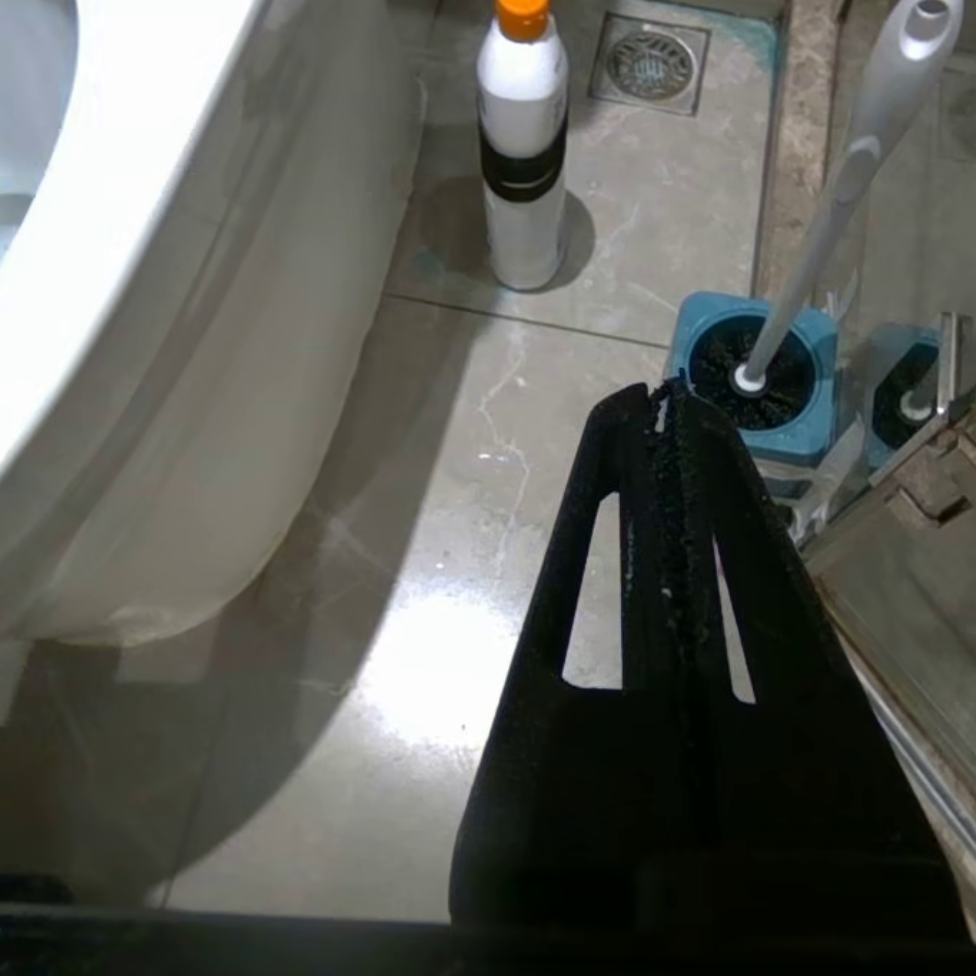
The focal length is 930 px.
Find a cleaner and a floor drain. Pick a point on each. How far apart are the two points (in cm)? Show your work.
Cleaner: pixel (521, 50), depth ≈ 56.0 cm
Floor drain: pixel (648, 65), depth ≈ 85.7 cm
Difference in the image plane ≈ 15.9 cm
Depth difference = 85.7 − 56.0 = 29.7 cm
Total distance = √(difference in the image plane² + depth difference²) = √(15.9² + 29.7²) = 33.7 cm
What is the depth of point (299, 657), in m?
0.67
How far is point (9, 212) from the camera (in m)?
0.55
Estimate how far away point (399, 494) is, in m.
0.71
